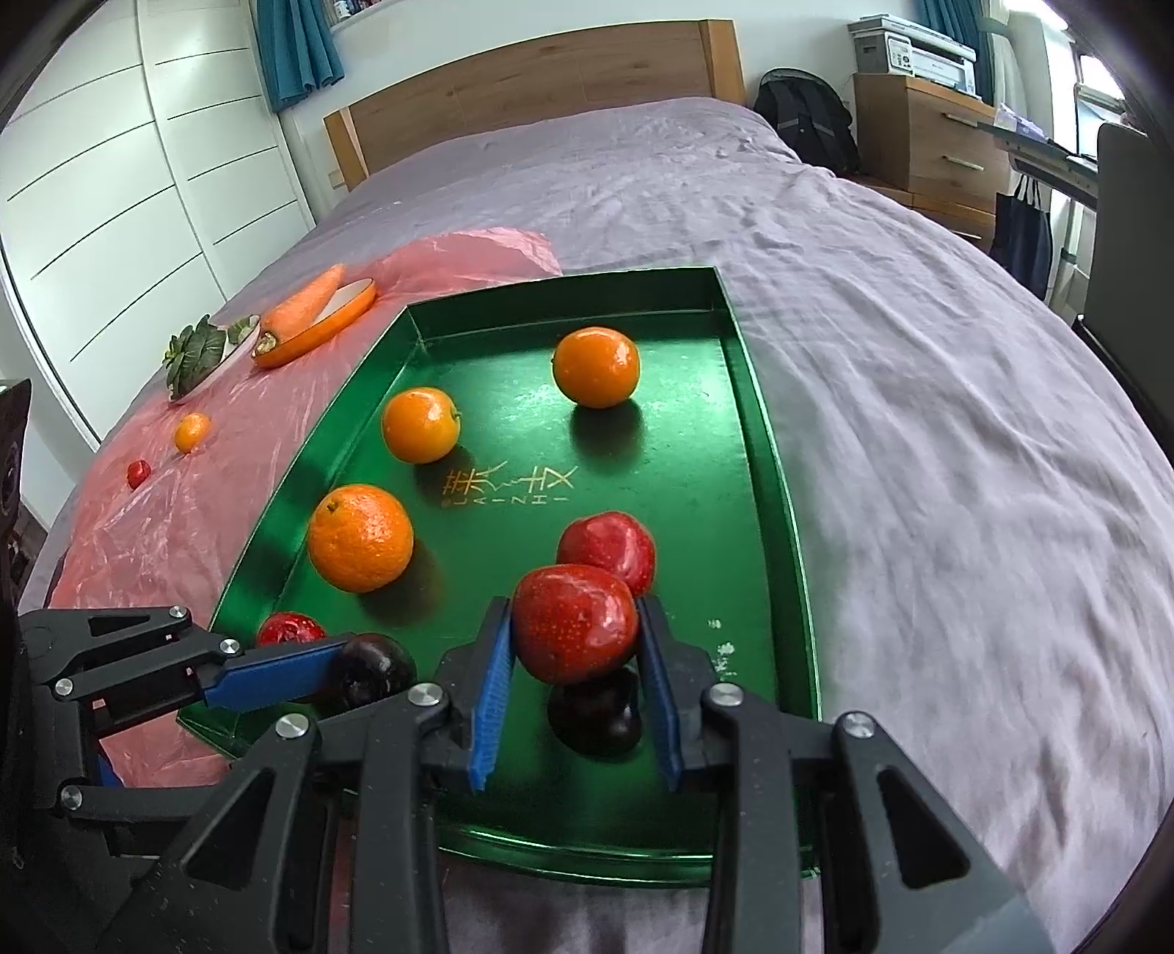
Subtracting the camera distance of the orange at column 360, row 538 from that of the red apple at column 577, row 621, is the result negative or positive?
negative
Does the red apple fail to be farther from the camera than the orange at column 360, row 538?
yes
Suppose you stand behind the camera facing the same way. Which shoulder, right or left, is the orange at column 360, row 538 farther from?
right
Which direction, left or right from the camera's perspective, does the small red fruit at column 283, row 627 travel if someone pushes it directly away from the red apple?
left
